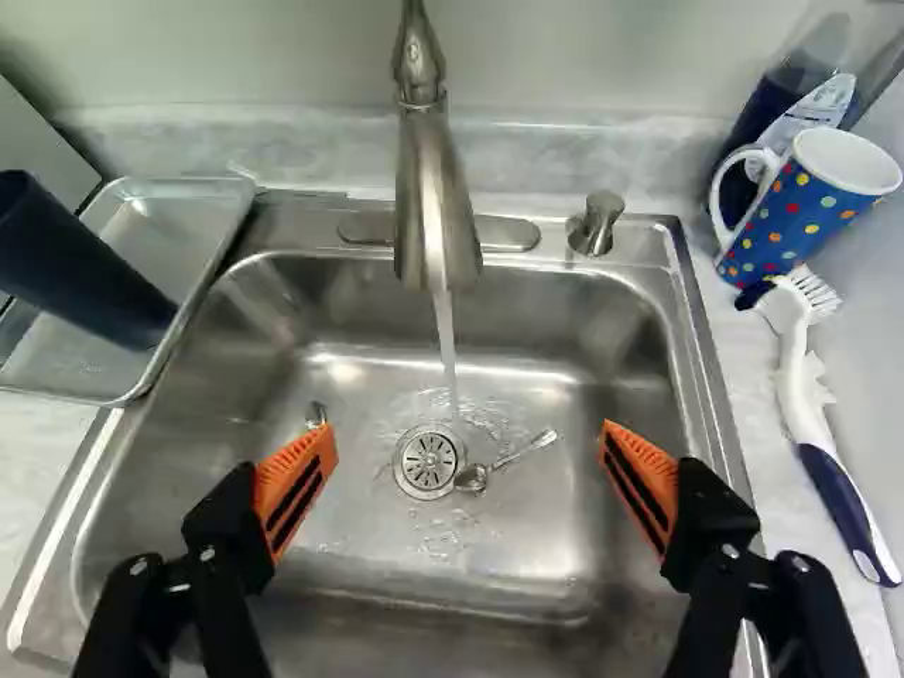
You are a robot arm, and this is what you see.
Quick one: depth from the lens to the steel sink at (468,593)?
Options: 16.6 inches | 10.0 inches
16.6 inches
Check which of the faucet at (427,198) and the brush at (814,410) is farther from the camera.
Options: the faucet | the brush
the brush
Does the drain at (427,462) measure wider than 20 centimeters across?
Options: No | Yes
No
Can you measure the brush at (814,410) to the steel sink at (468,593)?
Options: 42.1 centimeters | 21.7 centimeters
42.1 centimeters
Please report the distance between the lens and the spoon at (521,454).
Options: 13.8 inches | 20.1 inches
20.1 inches
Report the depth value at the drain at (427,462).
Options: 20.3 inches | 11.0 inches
20.3 inches
